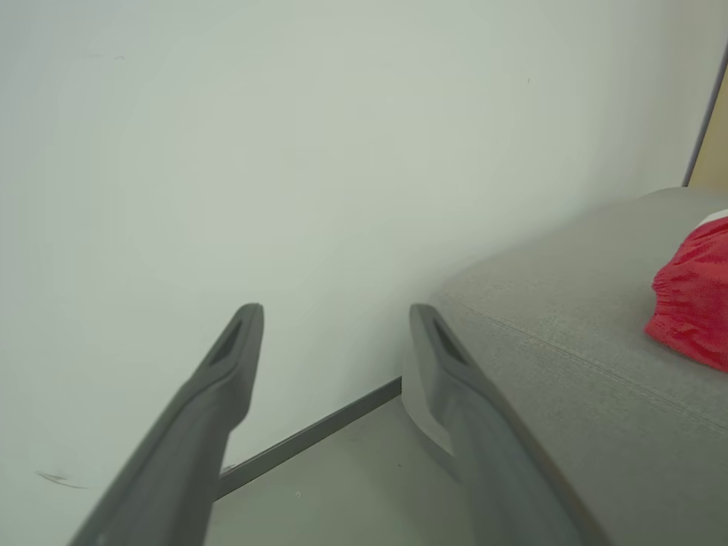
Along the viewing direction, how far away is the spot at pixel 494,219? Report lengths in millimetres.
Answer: around 737 millimetres
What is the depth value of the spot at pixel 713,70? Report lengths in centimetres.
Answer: around 123.6 centimetres
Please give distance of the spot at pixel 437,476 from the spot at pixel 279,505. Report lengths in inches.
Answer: around 9.9 inches
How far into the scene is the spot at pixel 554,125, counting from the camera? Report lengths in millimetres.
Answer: around 737 millimetres
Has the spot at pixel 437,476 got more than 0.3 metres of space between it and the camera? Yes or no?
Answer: yes
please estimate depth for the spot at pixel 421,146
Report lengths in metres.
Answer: around 0.549 metres
